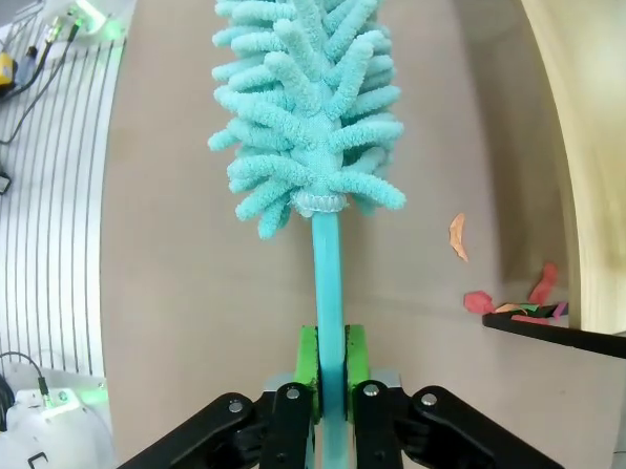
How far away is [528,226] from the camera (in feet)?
1.126

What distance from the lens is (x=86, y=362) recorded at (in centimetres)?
50.0

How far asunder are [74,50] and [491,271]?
2.560ft

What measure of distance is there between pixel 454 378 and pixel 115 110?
1.558ft

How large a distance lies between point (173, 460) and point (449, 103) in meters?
0.389

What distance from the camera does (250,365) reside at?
349 millimetres

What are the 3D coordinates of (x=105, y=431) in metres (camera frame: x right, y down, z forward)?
(-0.322, 0.307, 0.472)

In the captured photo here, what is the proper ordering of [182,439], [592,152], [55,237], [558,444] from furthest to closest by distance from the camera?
[55,237]
[558,444]
[592,152]
[182,439]

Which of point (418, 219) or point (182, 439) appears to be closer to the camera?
point (182, 439)

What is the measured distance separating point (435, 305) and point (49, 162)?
0.646 m

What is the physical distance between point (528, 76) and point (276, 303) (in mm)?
377

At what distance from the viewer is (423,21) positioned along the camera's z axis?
1.240 ft

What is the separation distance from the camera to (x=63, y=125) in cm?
55.4

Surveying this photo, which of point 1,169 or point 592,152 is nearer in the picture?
point 592,152

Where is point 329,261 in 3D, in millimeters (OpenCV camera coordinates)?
(6, 9, 130)

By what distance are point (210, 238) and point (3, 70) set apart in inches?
26.10

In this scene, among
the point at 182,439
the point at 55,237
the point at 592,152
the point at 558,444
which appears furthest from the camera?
the point at 55,237

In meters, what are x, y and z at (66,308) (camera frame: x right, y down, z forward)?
(-0.397, 0.120, 0.514)

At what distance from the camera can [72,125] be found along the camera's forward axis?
552 mm

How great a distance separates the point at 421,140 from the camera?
36.2 centimetres

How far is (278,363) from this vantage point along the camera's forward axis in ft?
1.140

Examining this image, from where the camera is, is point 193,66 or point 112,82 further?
point 112,82

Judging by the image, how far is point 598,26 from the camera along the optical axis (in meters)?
0.198
